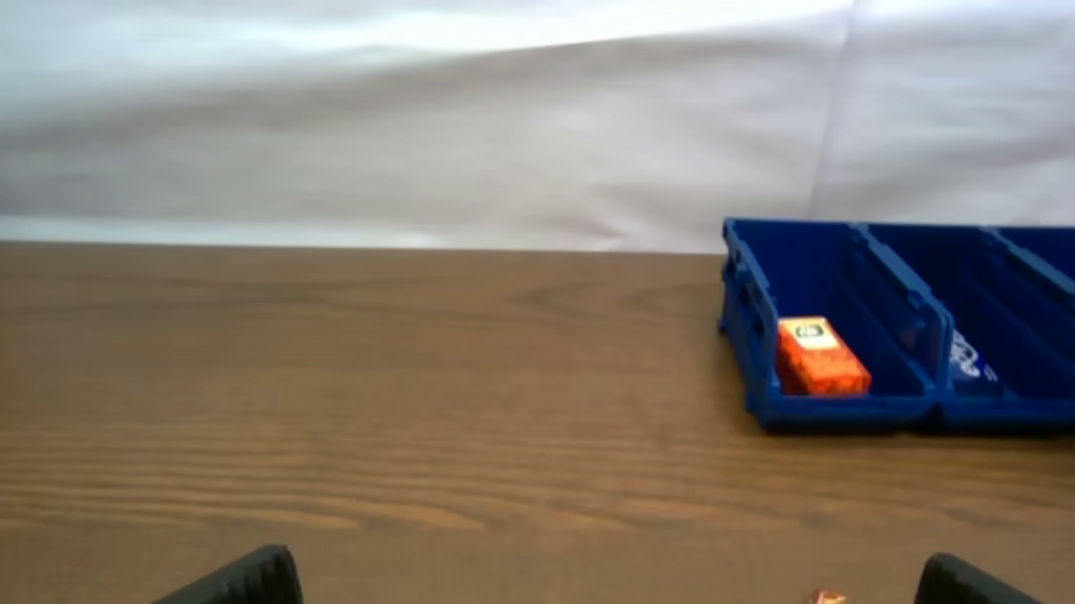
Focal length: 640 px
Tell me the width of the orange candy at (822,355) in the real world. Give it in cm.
4.5 centimeters.

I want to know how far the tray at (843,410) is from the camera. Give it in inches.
14.4 inches.

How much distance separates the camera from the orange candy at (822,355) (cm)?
37.8 centimeters.

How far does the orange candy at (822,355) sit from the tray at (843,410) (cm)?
3.5 centimeters.

